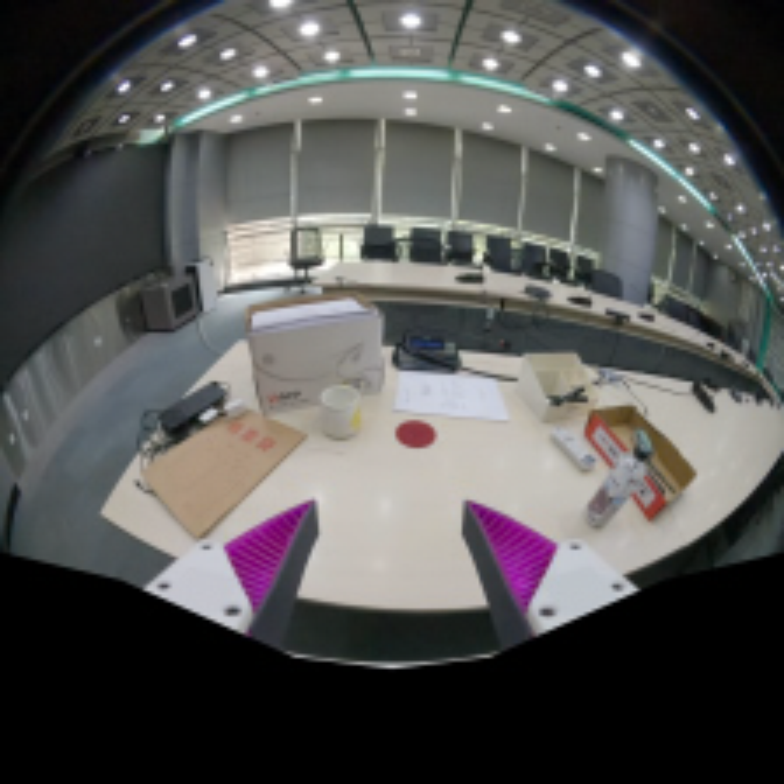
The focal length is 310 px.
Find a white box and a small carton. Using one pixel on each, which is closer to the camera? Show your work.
White box: at (316, 348), depth: about 67.0 cm
Small carton: at (561, 376), depth: about 79.2 cm
Depths: 67.0 < 79.2
Closer: white box
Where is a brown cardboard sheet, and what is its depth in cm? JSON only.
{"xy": [222, 470], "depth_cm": 54.1}
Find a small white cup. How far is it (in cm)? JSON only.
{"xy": [341, 411], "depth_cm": 61.9}
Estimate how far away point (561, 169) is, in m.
4.184
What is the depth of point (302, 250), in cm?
429.6
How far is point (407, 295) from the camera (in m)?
1.928
